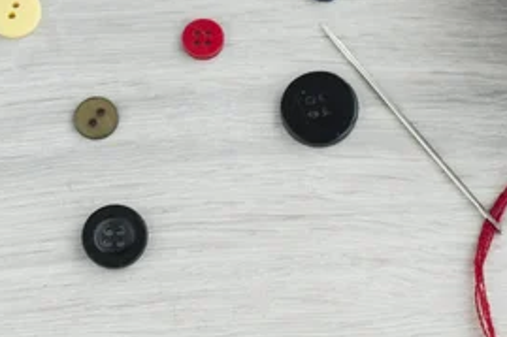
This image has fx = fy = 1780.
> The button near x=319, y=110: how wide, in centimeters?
2.2
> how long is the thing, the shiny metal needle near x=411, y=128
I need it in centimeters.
7.7
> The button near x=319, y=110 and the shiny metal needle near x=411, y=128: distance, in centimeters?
2.7
